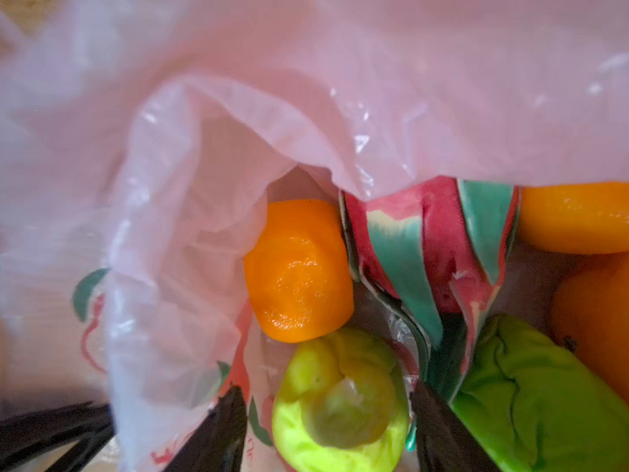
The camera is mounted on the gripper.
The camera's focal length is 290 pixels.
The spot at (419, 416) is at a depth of 8.9 cm.
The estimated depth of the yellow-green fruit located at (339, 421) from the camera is 12.9 cm.
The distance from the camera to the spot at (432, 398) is 8.1 cm.
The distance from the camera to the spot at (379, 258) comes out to 12.7 cm.
